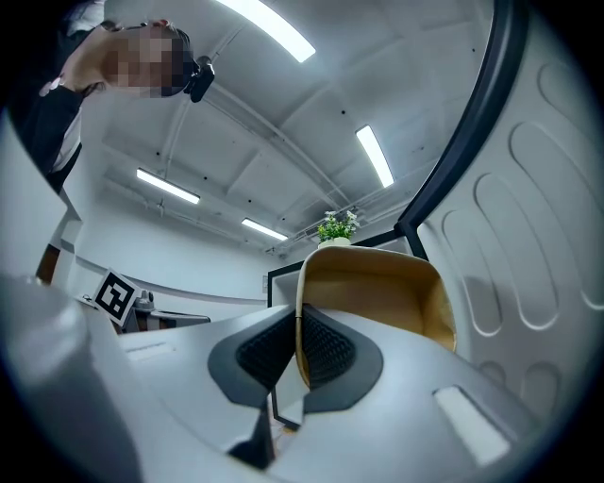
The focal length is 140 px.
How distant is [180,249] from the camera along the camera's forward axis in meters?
2.77

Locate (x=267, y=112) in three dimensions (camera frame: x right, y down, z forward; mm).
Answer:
(-520, -1894, 1706)

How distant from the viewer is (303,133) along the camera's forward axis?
2.07m

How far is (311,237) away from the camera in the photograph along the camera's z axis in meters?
3.74

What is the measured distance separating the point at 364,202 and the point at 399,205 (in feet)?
2.67

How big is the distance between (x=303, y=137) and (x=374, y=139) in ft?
3.96

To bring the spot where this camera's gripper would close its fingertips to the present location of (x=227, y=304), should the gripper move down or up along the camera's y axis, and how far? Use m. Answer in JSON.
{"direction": "down", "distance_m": 1.605}

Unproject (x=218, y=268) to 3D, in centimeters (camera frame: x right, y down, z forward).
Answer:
(-214.3, 77.5, 331.1)

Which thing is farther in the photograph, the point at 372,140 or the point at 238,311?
the point at 238,311

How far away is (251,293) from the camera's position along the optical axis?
373.0cm

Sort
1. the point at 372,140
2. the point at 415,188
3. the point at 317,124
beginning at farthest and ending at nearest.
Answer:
the point at 415,188 > the point at 317,124 > the point at 372,140

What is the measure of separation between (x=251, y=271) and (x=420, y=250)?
167.63 inches

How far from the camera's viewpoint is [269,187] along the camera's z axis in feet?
9.52

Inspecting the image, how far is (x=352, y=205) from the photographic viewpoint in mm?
2744

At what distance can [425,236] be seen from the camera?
16.5 cm

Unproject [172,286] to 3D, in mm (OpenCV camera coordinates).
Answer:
(-2821, 1047, 2373)

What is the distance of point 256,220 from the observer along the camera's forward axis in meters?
3.37

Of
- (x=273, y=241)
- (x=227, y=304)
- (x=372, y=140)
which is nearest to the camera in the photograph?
(x=372, y=140)

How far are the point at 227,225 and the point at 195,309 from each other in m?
2.21

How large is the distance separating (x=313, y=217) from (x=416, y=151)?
2998mm

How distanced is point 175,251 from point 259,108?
3.37 metres

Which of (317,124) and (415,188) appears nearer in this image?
(317,124)

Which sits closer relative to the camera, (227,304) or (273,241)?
(227,304)

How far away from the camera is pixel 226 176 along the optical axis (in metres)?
2.51

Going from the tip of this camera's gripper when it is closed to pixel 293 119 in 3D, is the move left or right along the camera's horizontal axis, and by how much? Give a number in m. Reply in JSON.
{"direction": "left", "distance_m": 0.118}

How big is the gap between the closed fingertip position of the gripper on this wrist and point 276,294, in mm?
335

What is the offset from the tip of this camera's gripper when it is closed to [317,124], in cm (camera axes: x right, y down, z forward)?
(25.9, -191.3, 184.2)
